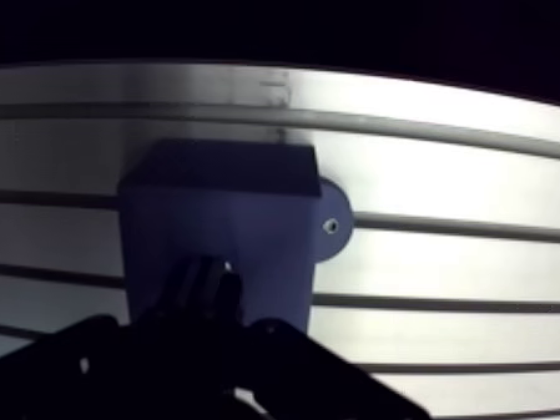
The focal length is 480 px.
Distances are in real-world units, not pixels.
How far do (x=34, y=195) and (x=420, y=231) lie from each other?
0.713ft

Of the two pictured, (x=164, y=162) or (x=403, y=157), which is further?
(x=403, y=157)

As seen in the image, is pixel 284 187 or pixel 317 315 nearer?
pixel 284 187

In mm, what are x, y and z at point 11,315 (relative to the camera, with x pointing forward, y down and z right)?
(277, 69, -180)

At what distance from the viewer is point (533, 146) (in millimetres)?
230

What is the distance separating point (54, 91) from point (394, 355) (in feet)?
0.808

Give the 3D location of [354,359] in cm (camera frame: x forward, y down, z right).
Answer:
(27.9, 9.1, 4.5)

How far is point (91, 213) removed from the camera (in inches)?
9.75

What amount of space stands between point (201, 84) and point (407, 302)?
166 mm

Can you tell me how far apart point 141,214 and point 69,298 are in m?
0.137

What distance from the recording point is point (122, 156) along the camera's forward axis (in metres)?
0.234

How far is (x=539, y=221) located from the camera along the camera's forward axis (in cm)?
23.9

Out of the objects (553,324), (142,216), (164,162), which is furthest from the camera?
(553,324)

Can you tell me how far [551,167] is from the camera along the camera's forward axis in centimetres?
22.7

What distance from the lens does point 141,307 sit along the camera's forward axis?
0.183m

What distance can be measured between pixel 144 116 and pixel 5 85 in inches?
3.24

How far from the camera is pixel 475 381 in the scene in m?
0.287

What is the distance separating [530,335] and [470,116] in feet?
0.502

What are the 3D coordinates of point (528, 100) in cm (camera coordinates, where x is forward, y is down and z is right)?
(21.6, -5.7, 12.6)

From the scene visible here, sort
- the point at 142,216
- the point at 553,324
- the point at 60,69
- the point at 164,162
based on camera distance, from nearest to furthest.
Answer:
the point at 142,216
the point at 164,162
the point at 60,69
the point at 553,324

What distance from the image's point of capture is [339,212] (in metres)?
0.231

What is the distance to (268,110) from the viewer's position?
22.7 centimetres

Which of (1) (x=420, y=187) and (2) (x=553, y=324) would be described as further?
(2) (x=553, y=324)
